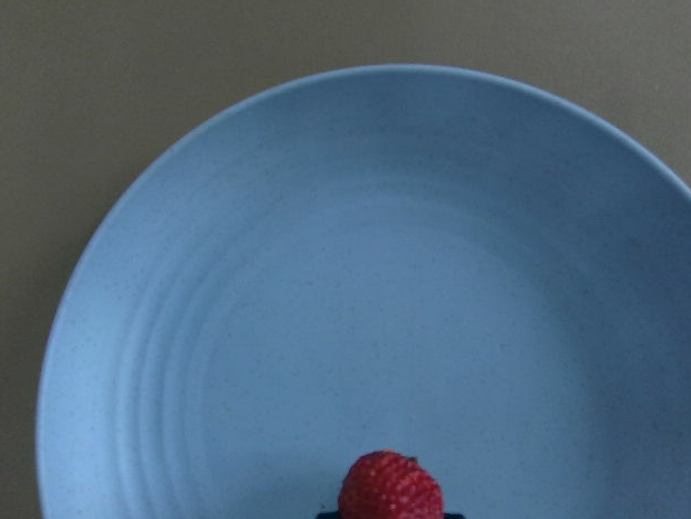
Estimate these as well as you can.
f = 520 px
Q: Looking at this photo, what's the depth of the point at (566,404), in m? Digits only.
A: 0.170
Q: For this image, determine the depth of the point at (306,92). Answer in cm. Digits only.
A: 16.8
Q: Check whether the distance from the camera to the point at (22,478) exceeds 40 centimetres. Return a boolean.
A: false
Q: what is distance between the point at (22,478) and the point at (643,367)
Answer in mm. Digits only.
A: 229
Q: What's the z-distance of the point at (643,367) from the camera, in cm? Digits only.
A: 16.3
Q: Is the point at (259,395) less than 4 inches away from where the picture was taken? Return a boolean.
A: false
